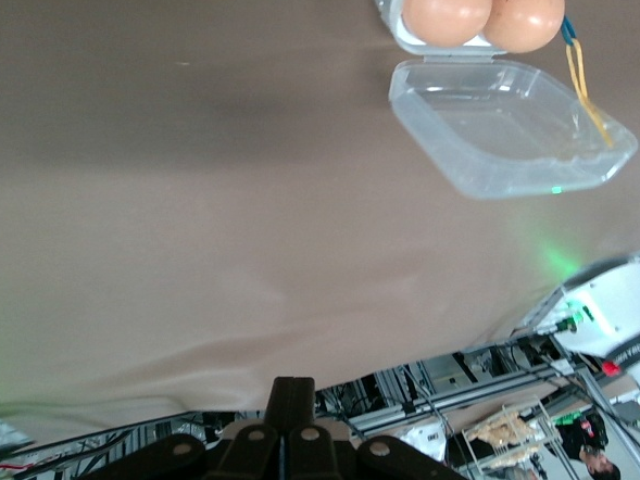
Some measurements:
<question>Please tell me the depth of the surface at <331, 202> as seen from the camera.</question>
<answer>~365 millimetres</answer>
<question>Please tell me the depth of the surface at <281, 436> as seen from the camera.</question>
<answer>~120 millimetres</answer>
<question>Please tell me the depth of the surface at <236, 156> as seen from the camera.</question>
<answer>~298 millimetres</answer>
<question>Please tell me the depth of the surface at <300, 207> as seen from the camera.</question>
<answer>~358 millimetres</answer>
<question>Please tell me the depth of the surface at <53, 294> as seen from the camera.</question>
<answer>~347 millimetres</answer>
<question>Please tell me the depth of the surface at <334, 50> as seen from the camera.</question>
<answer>~258 millimetres</answer>
